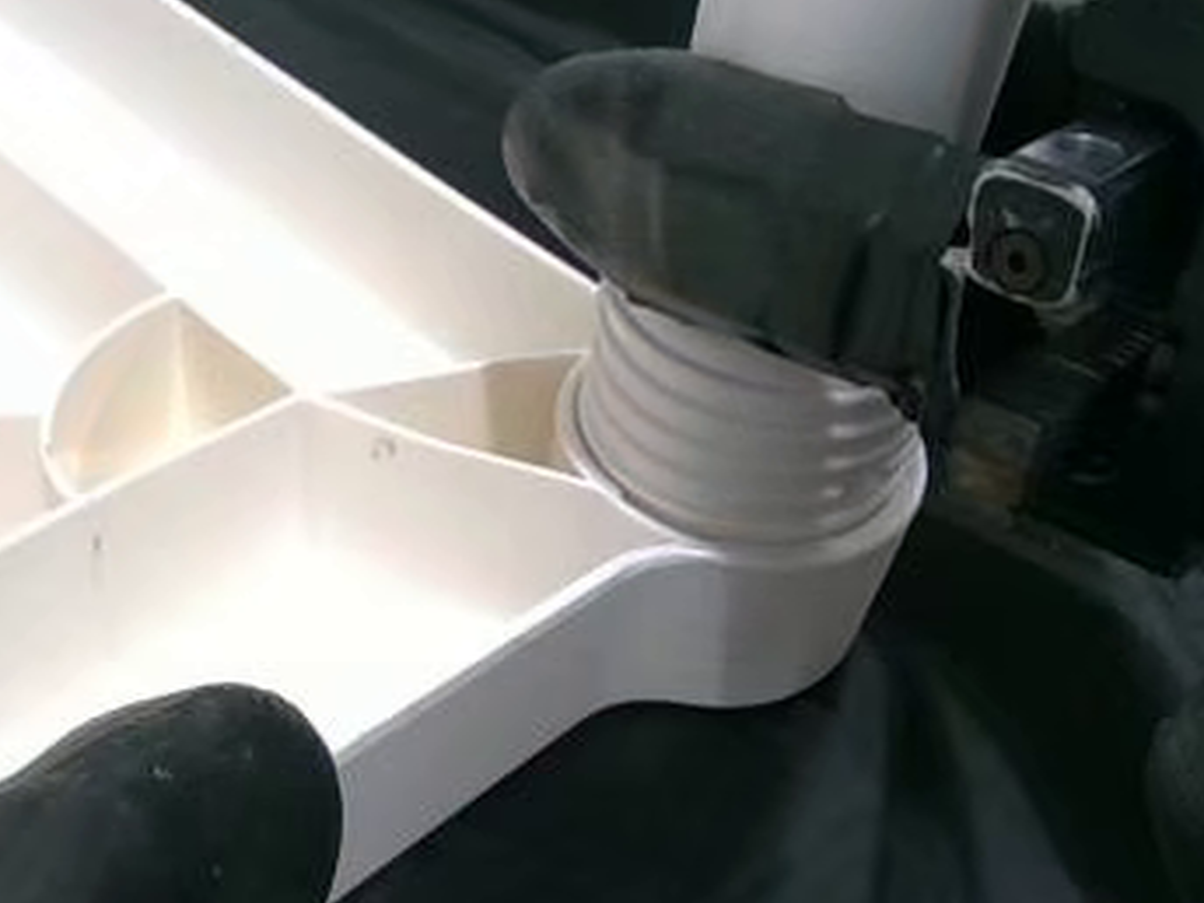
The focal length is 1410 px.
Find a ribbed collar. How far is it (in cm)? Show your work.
Pixel: (747, 453)
Opposite edges: (569, 382), (892, 506)
Size in the image = sqrt((892 - 569)^2 + (506 - 382)^2) = 346 px
Physical size ≈ 4.8 cm
Distance from the camera = focal length * physical size / size in the image = 1410 * 4.8 / 346 = 19.6 cm
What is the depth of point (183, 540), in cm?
18.2
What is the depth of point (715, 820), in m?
0.195
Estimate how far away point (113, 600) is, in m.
0.176
